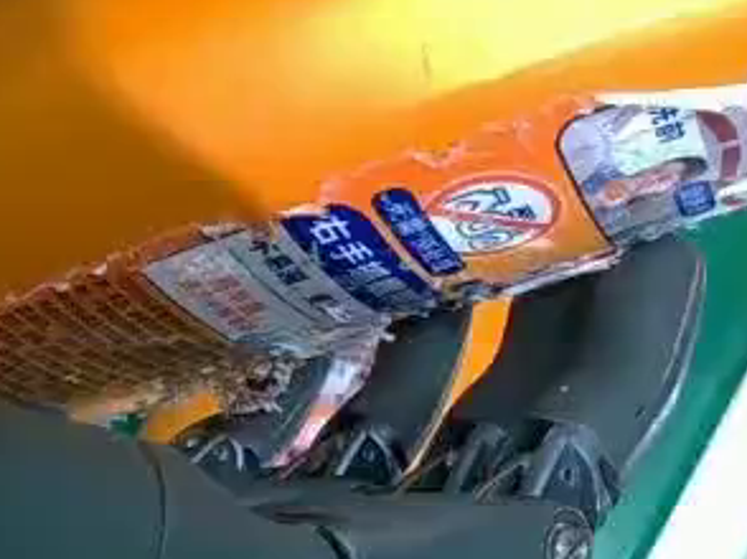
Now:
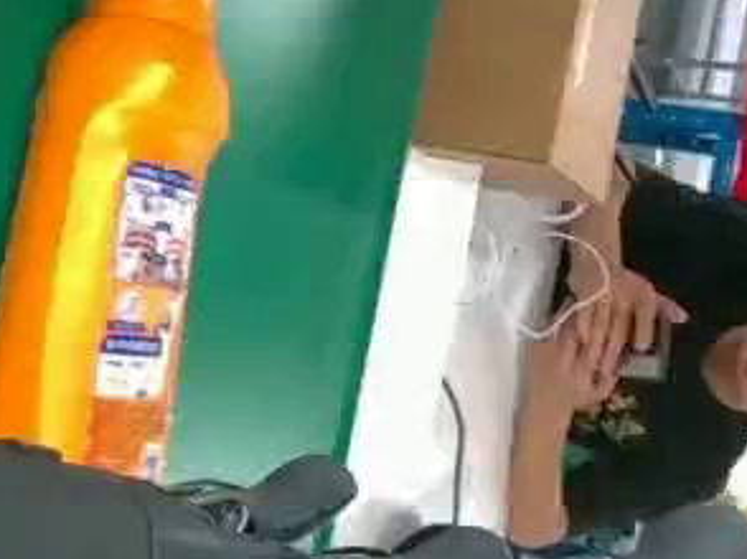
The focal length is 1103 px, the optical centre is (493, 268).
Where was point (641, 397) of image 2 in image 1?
out of view
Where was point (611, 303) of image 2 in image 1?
out of view
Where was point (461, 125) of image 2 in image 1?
out of view
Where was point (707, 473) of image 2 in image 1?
out of view
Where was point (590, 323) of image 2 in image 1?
out of view
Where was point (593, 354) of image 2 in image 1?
out of view
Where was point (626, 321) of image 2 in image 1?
out of view
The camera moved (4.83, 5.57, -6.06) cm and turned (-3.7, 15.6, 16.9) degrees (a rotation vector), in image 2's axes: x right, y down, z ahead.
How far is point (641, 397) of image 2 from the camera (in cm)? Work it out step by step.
In image 1: out of view, so can't triangulate
Depth by eye ~ 156.8 cm
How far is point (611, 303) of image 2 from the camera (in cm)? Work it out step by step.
In image 1: out of view, so can't triangulate
Depth by eye ~ 128.6 cm
